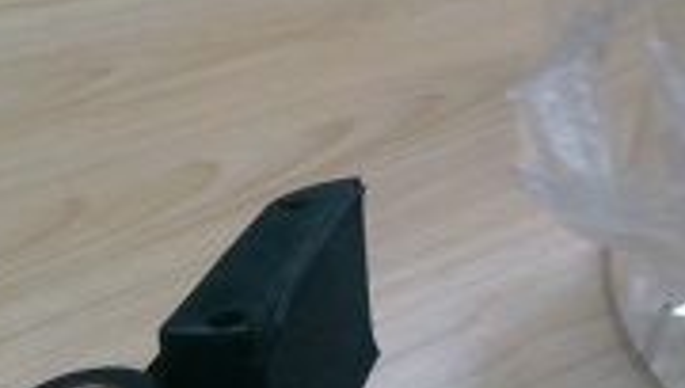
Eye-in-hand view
which farther the spot at x=530, y=363 vs the spot at x=260, y=104 = spot at x=260, y=104
which farther the spot at x=664, y=351 vs the spot at x=606, y=192 = spot at x=664, y=351
estimated depth of the spot at x=199, y=154 (centimetres) = 30
Euclidean the spot at x=199, y=154–the spot at x=157, y=188 (centimetres) = 2
the spot at x=157, y=188 range from camera (centimetres) = 29
the spot at x=401, y=268 depth estimate (centimetres) = 26
